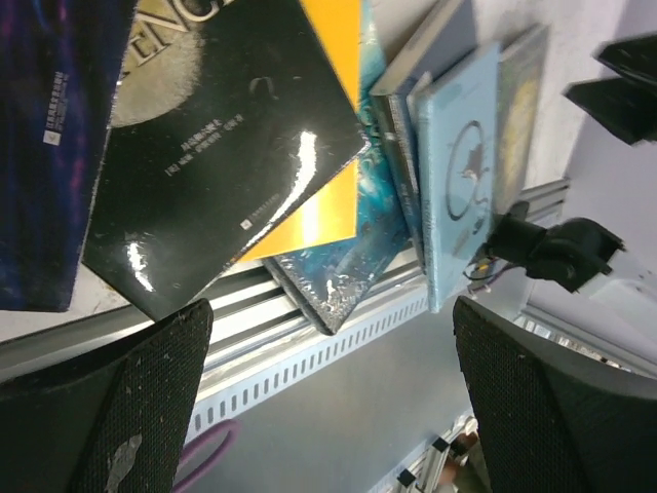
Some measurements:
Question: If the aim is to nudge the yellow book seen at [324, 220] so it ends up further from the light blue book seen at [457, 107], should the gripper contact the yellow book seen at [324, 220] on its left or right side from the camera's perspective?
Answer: Right

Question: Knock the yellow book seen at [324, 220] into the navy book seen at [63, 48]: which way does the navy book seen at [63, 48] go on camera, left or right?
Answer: Left

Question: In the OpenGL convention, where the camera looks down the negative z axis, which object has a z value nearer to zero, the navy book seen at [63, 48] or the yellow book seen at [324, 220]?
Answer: The navy book

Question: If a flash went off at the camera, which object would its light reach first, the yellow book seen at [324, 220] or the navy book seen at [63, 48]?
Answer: The navy book

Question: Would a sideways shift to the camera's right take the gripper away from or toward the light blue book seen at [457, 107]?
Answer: Toward

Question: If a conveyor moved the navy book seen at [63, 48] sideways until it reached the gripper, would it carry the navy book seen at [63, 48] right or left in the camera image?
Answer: Right

